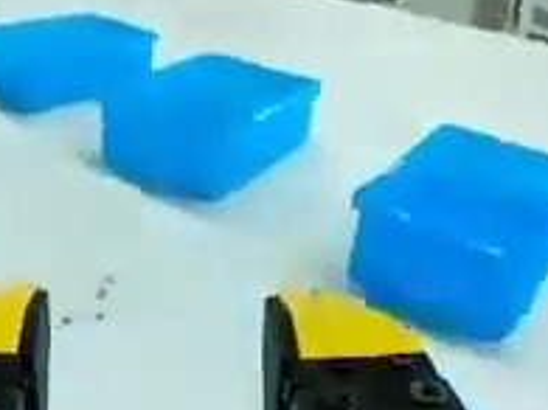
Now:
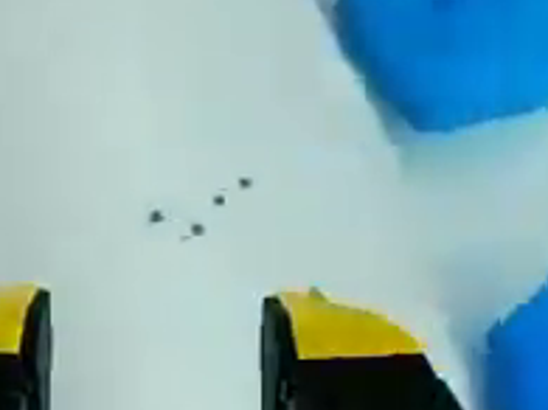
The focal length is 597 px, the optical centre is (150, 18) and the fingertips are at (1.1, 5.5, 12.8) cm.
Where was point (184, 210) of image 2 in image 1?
[82, 310]
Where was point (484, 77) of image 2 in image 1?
[239, 146]
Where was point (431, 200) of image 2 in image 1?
[250, 234]
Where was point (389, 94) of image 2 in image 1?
[174, 191]
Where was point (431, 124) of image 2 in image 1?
[217, 194]
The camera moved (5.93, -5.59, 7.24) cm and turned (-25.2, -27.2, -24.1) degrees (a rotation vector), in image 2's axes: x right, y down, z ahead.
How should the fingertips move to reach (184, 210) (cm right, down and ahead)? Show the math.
Same point in image 1: (82, 310)
Lens distortion: too large to triangulate
Depth by eye ≈ 23.9 cm
Right of the camera ≈ 1.4 cm
Down from the camera ≈ 8.0 cm
From the fingertips = (right, down, depth) - fingertips = (1.4, 8.0, 23.9) - (1.1, 5.5, 12.8) = (0.3, 2.5, 11.1) cm
Between the fingers? no
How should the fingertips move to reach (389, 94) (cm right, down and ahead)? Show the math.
Same point in image 1: (174, 191)
Lens distortion: large, but it has little effect on this depth
With the camera's turn undone = (174, 191) rotated by (25.2, 27.2, 24.1) degrees = (451, -11)
Shift in y = -11 - 94 = -105 px
Pixels from centre = -11 - 18 = -29 px
Depth = (focal length * move down - pixels from centre * move ahead) / shift = (597 * (-5.59) - (-29) * 7.24) / (-105) = (-3337.23 - (-209.96)) / (-105) = -3127.27 / (-105) = 29.8 cm
Right of the camera ≈ 12.7 cm
Down from the camera ≈ 4.0 cm
From the fingertips = (right, down, depth) - fingertips = (12.7, 4.0, 29.8) - (1.1, 5.5, 12.8) = (11.6, -1.5, 17.0) cm
Between the fingers? no
